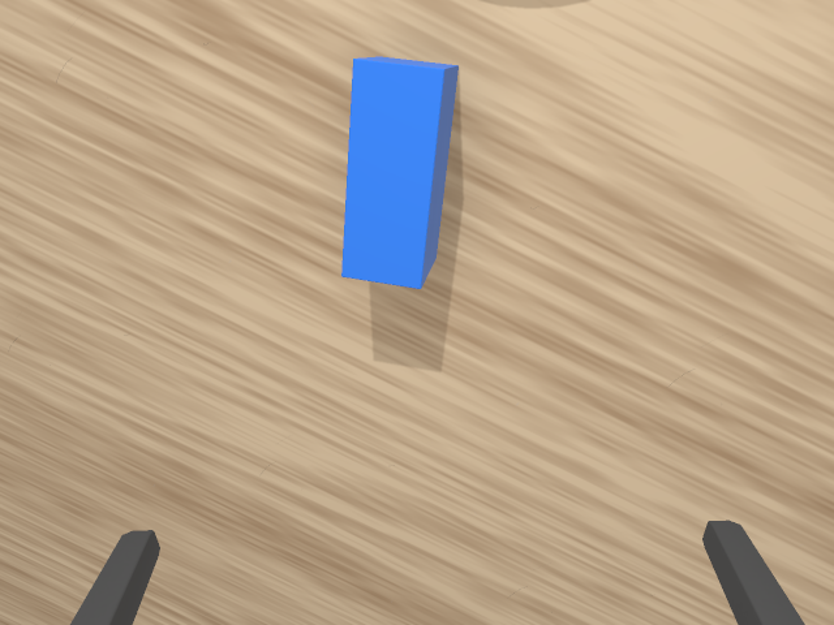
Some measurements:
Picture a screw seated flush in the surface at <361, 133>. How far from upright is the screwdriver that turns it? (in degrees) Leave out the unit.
0
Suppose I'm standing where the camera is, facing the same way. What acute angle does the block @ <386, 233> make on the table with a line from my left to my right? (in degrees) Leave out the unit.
84
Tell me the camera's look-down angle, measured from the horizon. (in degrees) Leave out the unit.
65
